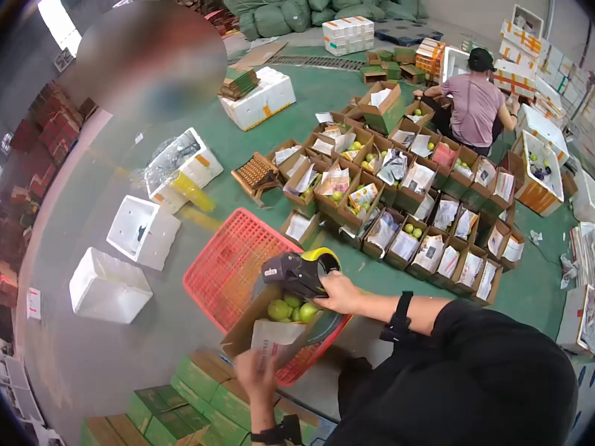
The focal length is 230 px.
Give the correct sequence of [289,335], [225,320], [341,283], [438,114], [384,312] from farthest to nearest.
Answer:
1. [438,114]
2. [225,320]
3. [289,335]
4. [341,283]
5. [384,312]

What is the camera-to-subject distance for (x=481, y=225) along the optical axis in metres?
1.171

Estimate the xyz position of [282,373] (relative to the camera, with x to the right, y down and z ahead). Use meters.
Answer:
(-0.051, 0.472, 0.603)

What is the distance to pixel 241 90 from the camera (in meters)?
1.643

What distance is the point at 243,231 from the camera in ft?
2.769

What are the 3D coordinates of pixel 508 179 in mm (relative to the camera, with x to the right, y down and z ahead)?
(1195, -251, 867)

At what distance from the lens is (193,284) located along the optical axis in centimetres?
79.4

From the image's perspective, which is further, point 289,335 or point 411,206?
point 411,206

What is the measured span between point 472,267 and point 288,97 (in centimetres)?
209.0

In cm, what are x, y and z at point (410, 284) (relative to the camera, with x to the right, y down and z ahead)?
(68.7, 38.1, 124.6)

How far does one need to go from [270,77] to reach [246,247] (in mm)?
1857

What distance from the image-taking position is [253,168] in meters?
1.504

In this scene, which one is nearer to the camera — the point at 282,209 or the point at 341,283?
the point at 341,283

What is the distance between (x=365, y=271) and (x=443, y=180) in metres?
0.735

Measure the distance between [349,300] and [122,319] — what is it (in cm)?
201.9

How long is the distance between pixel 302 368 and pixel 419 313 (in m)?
0.453

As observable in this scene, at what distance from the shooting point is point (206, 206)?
164.0cm

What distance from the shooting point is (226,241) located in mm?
842

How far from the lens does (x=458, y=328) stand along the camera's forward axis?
237mm

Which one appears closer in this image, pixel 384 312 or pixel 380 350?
pixel 384 312

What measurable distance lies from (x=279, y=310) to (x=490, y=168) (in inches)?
53.94

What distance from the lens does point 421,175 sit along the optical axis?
1.034 metres

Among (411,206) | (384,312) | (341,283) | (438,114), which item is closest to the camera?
(384,312)
